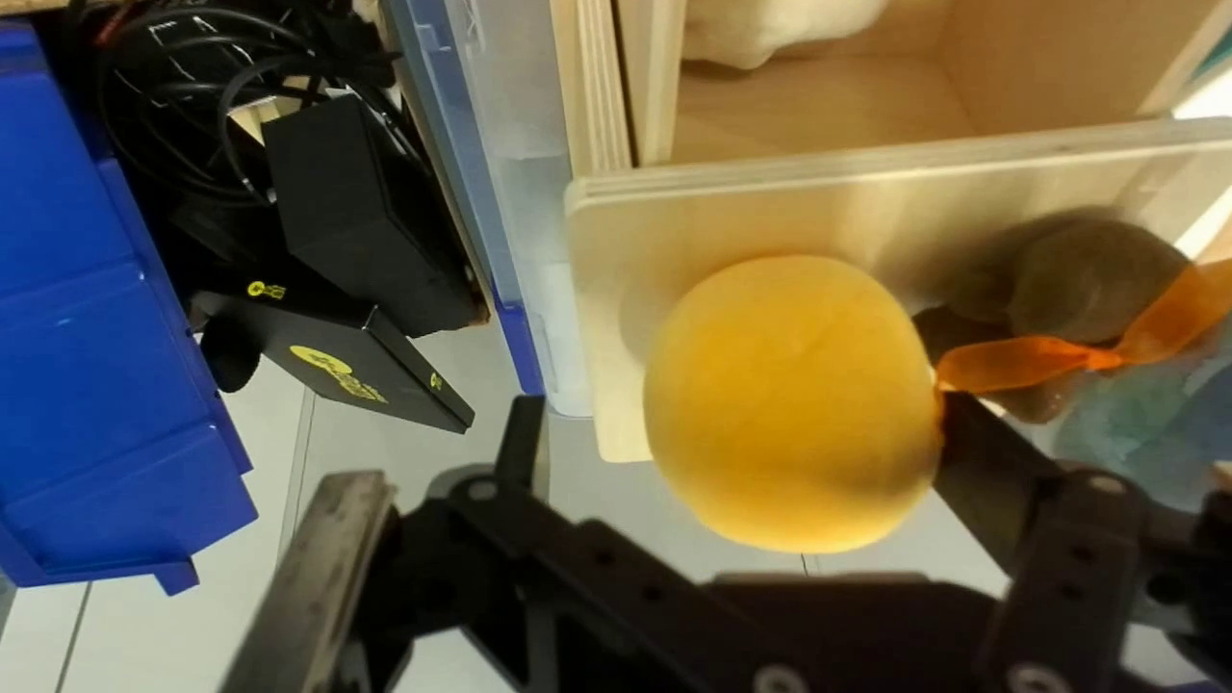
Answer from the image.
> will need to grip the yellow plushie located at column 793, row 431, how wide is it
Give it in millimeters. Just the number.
62
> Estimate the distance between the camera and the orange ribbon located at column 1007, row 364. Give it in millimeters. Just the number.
155
